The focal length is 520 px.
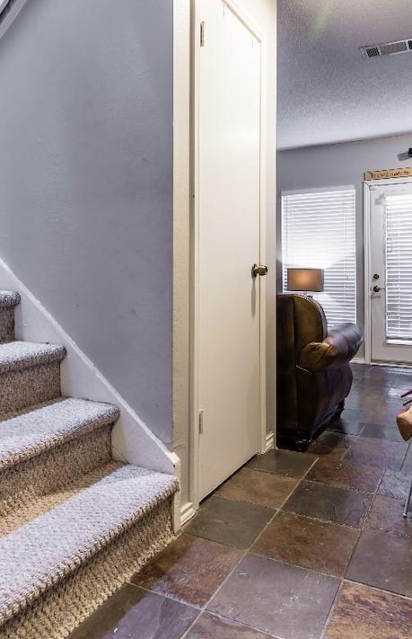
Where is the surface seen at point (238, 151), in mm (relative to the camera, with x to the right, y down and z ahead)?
(155, -799, 2517)

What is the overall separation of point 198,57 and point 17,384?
1.48m

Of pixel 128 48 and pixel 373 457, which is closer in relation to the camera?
pixel 128 48

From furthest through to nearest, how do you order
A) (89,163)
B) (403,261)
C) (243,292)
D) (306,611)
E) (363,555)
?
1. (403,261)
2. (243,292)
3. (89,163)
4. (363,555)
5. (306,611)

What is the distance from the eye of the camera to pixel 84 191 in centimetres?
218

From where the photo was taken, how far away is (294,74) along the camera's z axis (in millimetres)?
4414

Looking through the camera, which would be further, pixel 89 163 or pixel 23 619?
pixel 89 163

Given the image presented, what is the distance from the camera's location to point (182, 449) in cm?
205

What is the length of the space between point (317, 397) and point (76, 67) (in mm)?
2097

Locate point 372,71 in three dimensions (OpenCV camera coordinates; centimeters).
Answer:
(138, -205, 441)

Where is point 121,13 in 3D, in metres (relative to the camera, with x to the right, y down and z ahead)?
(-0.33, -1.18, 2.07)

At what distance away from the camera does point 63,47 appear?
223cm

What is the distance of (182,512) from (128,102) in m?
1.62

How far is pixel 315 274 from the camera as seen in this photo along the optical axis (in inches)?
233

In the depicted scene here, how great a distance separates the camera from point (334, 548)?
1.86 meters

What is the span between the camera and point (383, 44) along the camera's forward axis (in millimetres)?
3901

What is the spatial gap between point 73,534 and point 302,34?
3.59 meters

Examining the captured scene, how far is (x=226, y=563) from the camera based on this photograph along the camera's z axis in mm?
1754

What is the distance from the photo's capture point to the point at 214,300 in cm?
230

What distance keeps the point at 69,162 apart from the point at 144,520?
1475mm

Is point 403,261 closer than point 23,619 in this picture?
No

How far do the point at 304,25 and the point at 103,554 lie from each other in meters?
3.51

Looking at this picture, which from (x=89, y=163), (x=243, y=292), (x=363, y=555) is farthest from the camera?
(x=243, y=292)
